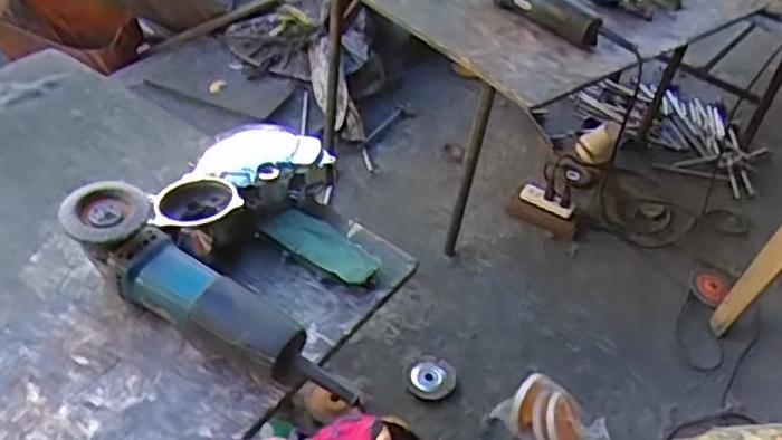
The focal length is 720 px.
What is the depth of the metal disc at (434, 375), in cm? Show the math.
Opposite edges: (405, 378), (457, 378)
Real span ≈ 8.4 cm
Span in the image = 457 - 405 = 52 px
Depth = focal length × real span / span in the image = 720 × 8.4 / 52 = 116.3 cm
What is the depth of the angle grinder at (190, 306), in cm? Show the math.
Opposite edges: (95, 182), (357, 405)
Real span ≈ 32.8 cm
Span in the image = √((357 - 95)² + (405 - 182)²) = 344 px
Depth = focal length × real span / span in the image = 720 × 32.8 / 344 = 68.7 cm
